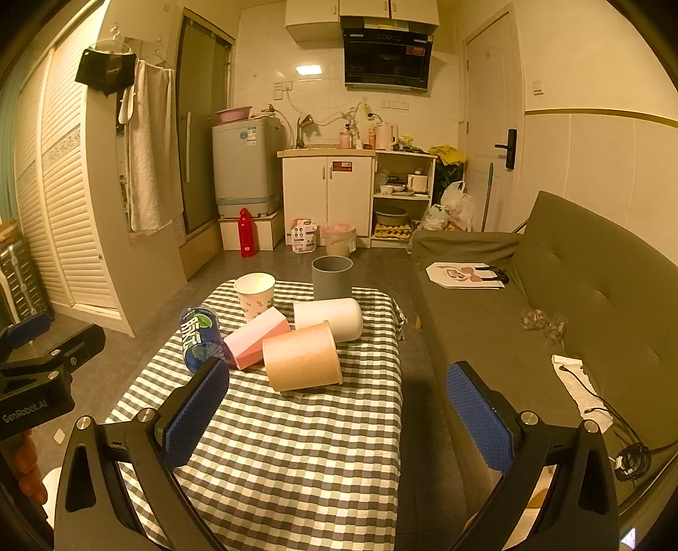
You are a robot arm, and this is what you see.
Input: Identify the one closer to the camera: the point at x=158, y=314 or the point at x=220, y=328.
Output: The point at x=220, y=328
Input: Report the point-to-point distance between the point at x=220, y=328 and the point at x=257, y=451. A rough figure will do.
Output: 256 mm
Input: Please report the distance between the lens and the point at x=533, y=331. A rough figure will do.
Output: 710 mm
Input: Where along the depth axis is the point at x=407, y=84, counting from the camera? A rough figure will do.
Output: 1669 mm
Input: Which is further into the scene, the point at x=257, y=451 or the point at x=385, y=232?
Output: The point at x=385, y=232
